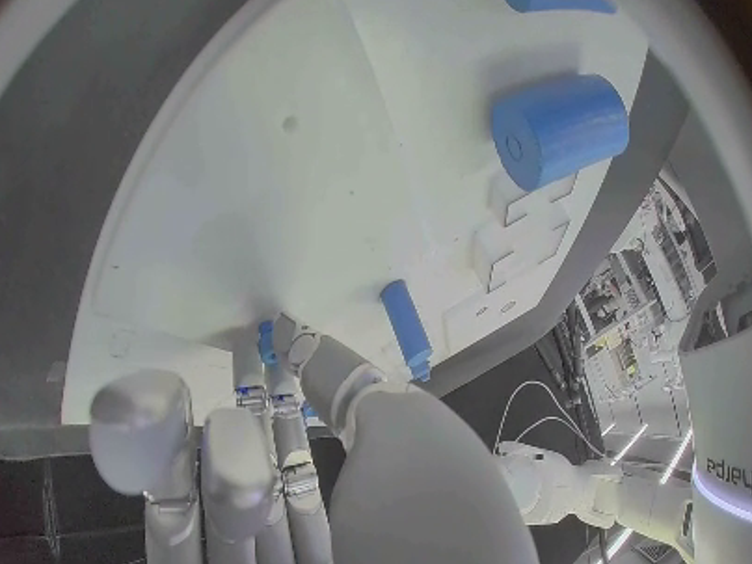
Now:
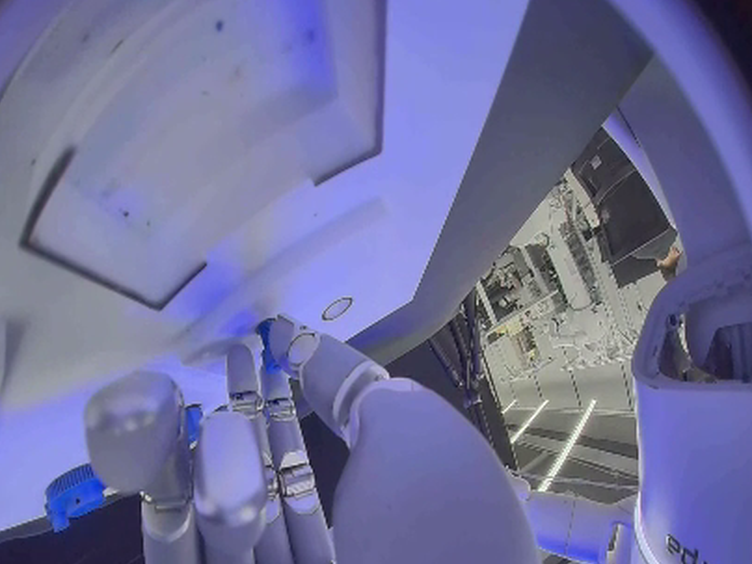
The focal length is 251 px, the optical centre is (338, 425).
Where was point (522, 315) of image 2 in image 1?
[621, 326]
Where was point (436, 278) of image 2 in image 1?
[551, 292]
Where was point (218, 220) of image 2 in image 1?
[514, 270]
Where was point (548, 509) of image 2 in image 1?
[634, 492]
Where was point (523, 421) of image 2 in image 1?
[622, 447]
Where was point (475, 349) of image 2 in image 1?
[575, 356]
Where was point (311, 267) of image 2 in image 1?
[509, 285]
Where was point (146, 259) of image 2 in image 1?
[499, 276]
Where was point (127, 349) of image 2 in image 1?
[438, 305]
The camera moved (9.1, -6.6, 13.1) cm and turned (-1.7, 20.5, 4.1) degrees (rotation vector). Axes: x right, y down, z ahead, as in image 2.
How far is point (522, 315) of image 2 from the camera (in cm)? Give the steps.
In image 1: (621, 326)
Lens distortion: too large to triangulate
Estimated depth ≈ 263.8 cm
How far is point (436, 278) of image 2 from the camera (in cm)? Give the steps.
In image 1: (551, 292)
Lens distortion: too large to triangulate
Estimated depth ≈ 22.5 cm
